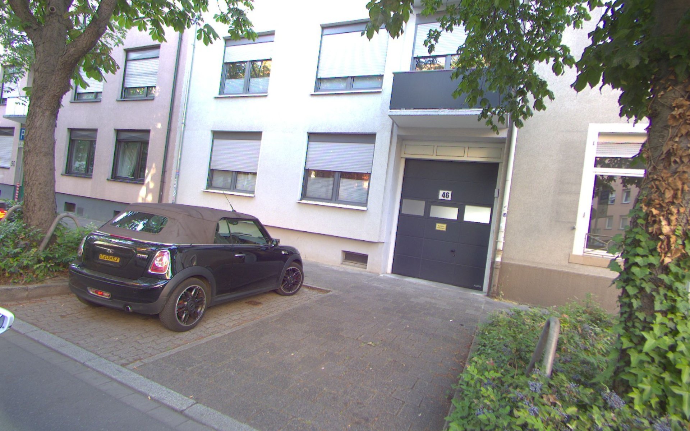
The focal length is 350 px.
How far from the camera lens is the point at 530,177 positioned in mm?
7755

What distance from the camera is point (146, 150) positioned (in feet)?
51.9

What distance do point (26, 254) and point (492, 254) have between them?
8637mm

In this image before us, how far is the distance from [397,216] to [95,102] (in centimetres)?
1323

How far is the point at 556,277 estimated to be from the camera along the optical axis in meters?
7.41

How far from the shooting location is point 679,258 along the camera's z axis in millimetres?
2109

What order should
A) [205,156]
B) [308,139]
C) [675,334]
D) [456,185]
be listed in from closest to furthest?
[675,334] < [456,185] < [308,139] < [205,156]

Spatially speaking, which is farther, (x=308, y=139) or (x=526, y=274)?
(x=308, y=139)

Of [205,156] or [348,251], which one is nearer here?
[348,251]

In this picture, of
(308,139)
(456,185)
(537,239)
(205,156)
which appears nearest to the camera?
(537,239)

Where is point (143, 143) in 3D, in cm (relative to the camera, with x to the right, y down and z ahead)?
(-763, -294, 1330)

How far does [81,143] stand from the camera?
1570cm

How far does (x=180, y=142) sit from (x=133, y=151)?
3.57 m

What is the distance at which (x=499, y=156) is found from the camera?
27.8 ft

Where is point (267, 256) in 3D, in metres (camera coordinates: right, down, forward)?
(-1.24, 0.48, 5.59)

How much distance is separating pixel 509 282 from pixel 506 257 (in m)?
0.52

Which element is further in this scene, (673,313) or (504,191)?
(504,191)

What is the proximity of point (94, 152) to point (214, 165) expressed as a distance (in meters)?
9.76

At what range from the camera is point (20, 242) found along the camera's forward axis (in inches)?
193

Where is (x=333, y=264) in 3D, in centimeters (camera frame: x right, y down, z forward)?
(-35, 103, 973)

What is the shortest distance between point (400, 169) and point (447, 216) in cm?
173

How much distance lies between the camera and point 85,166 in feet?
50.9

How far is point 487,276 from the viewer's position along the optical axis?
8.50m
